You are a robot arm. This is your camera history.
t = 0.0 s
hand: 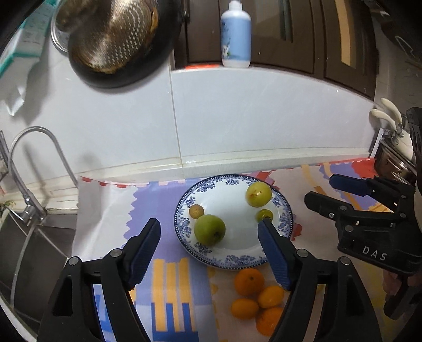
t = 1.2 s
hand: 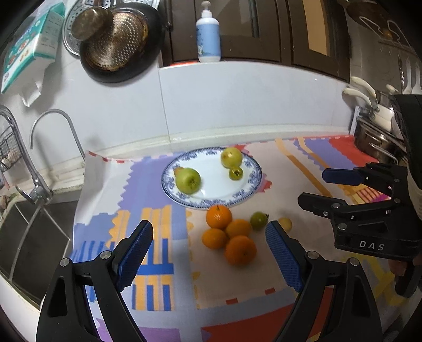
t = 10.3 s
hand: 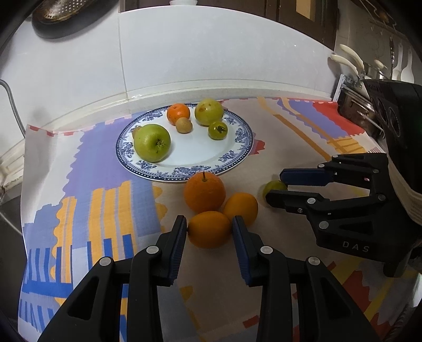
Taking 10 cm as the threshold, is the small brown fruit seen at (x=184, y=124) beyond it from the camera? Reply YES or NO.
YES
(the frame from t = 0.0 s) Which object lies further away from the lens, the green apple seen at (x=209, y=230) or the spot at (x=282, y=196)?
As for the green apple seen at (x=209, y=230) and the spot at (x=282, y=196), the farther away is the spot at (x=282, y=196).
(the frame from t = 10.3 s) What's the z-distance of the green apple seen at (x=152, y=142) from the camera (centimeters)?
The green apple seen at (x=152, y=142) appears at a camera distance of 18.3 cm.
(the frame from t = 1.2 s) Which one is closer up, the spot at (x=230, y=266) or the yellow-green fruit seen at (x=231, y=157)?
Of the spot at (x=230, y=266) and the yellow-green fruit seen at (x=231, y=157), the camera is closer to the spot at (x=230, y=266).
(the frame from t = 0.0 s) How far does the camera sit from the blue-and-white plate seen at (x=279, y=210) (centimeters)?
Measured from the camera, the blue-and-white plate seen at (x=279, y=210) is 28.5 cm away.
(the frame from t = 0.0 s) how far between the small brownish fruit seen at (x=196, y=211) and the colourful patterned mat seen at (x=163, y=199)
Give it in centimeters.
In the real scene, the small brownish fruit seen at (x=196, y=211) and the colourful patterned mat seen at (x=163, y=199) are separated by 9.0 cm, point to point.
